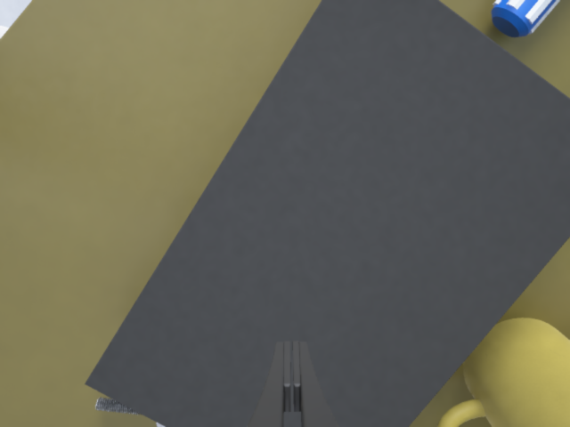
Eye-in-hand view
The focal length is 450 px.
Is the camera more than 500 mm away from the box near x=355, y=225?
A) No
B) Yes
A)
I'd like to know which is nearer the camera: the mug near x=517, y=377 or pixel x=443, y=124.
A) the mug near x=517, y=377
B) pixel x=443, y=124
B)
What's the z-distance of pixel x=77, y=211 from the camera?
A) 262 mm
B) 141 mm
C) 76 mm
A)
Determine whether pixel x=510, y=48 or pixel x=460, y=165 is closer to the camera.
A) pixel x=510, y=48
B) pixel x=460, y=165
B)
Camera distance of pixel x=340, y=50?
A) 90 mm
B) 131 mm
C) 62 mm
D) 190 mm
D)
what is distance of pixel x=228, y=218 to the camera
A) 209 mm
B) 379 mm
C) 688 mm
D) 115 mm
A)
